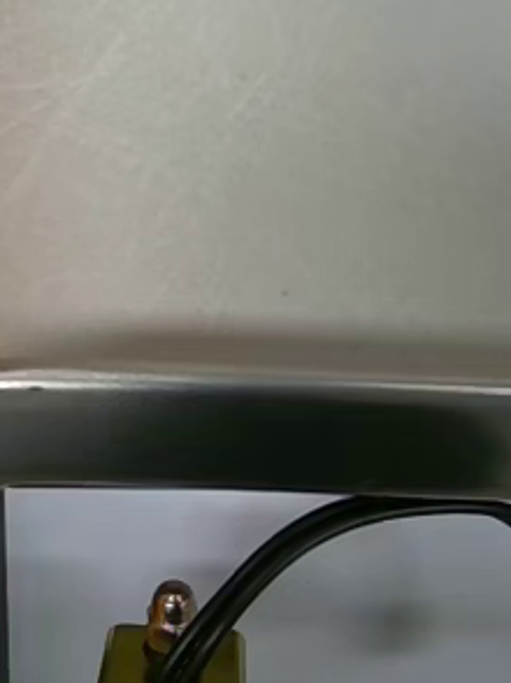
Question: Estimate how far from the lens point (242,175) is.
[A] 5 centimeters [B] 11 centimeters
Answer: [B]

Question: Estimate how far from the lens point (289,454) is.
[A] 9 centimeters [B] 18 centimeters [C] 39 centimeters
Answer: [A]

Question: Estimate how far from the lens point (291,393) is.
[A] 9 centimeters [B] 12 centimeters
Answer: [A]

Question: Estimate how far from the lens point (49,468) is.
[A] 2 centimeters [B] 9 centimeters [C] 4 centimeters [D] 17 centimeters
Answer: [B]

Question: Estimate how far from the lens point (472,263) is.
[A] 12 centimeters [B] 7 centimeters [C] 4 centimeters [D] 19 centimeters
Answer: [A]

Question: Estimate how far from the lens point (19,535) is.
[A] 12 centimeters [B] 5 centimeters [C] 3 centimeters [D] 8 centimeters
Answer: [A]

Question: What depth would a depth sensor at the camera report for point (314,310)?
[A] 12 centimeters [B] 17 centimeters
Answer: [A]

